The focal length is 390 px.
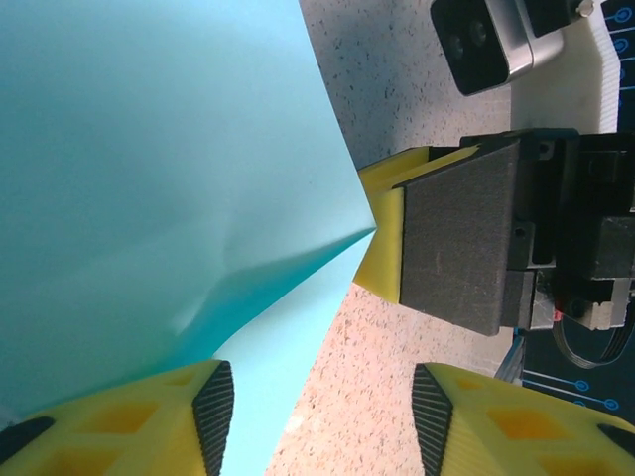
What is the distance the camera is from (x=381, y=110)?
212mm

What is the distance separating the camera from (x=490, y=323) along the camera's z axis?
11.9cm

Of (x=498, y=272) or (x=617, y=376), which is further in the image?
(x=617, y=376)

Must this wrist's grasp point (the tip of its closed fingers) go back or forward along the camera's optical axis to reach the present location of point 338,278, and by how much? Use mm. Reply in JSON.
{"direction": "forward", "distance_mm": 27}

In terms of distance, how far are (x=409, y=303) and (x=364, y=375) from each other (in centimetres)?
12.7

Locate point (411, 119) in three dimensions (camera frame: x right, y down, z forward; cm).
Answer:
(5.9, -7.4, 24.2)

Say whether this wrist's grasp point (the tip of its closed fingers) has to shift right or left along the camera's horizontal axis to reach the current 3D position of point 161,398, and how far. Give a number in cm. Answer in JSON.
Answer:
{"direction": "left", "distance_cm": 3.0}

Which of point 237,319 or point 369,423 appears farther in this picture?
point 369,423

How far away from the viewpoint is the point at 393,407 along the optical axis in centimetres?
26.1

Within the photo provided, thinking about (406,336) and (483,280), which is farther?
(406,336)

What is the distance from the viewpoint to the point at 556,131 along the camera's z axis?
0.115m

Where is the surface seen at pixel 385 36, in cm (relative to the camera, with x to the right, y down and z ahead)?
(3.7, -10.9, 20.8)

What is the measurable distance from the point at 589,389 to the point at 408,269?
0.678m

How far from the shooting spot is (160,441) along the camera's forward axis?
5.7 centimetres

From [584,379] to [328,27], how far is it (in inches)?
26.95

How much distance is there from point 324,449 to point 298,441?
0.087ft

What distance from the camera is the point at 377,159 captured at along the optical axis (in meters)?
0.213

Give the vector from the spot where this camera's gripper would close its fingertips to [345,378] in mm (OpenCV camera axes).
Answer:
(14, 42, 116)

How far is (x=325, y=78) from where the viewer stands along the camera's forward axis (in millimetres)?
171

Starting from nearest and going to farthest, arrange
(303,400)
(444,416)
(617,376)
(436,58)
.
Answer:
(444,416) < (303,400) < (436,58) < (617,376)

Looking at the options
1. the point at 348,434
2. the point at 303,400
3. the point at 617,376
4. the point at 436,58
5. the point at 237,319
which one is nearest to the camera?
the point at 237,319

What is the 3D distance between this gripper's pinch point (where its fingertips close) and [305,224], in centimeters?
4.2

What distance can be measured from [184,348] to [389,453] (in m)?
0.222

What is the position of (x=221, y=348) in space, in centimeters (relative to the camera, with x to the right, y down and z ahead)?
(-2.6, 3.0, 10.4)

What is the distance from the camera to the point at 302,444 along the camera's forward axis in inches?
7.21

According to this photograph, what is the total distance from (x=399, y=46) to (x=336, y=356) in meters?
0.177

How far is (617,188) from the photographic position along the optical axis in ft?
0.362
